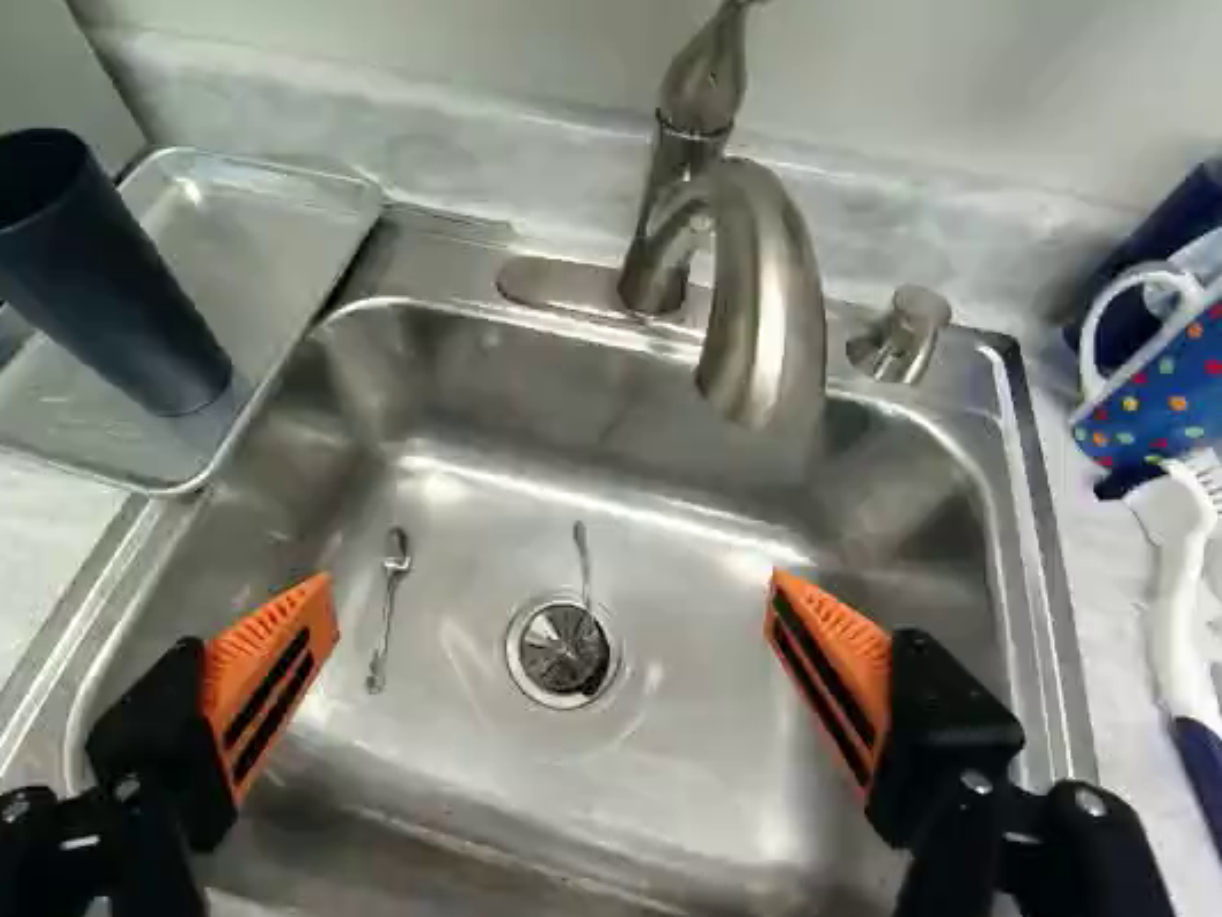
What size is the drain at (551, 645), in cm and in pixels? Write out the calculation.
Actual span ≈ 11.0 cm
Endpoints: (519, 613), (600, 694)
Apparent span = √((600 − 519)² + (694 − 613)²) = 115 px
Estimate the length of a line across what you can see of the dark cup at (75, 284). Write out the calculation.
Actual span ≈ 8.3 cm
Endpoints: (39, 328), (132, 217)
Apparent span = √((132 − 39)² + (328 − 217)²) = 145 px
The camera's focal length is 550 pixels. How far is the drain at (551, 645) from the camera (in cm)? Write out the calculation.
Depth = focal length × actual span / apparent span = 550 × 11.0 / 115 = 52.6 cm
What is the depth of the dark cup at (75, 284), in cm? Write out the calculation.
Depth = focal length × actual span / apparent span = 550 × 8.3 / 145 = 31.5 cm
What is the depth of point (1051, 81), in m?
0.35
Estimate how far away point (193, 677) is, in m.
0.12
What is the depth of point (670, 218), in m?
0.34
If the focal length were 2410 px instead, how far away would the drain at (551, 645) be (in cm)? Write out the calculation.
Depth = focal length × actual span / apparent span = 2410 × 11.0 / 115 = 230.5 cm
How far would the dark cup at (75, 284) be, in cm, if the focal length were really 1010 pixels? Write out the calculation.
Depth = focal length × actual span / apparent span = 1010 × 8.3 / 145 = 57.8 cm
